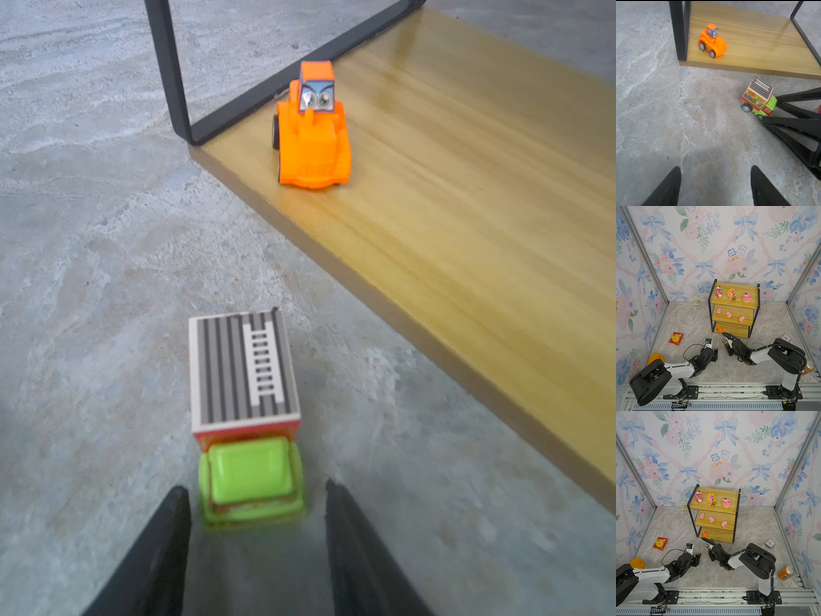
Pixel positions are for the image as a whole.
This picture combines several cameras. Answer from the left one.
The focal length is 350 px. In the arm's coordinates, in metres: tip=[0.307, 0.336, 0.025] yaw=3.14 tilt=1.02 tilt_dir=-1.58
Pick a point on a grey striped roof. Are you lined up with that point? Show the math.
Grey striped roof: at (244, 416)
Going straight down, the gripper lands at: (253, 504)
Gap right in the picture ≈ -0.002 m
Gap up in the picture ≈ 0.016 m
Picture right, in the arm's axes = (cos(yaw), sin(yaw)) = (cos(3.14), sin(3.14)) = (-1.000, 0.002)
Picture up, in the arm's axes = (-sin(yaw), cos(yaw)) = (-0.002, -1.000)
Move = gap right × picture right + gap up × picture up = -0.002 × (-1.000, 0.002) + 0.016 × (-0.002, -1.000) = (0.002, -0.016) m
Goal = tip + move = (0.307, 0.336) + (0.002, -0.016) = (0.309, 0.320) m
Length of the move = √(0.002² + (-0.016)²) = 0.016 m
Lined up (within 0.02 m)? 0.016 < 0.02, so yes
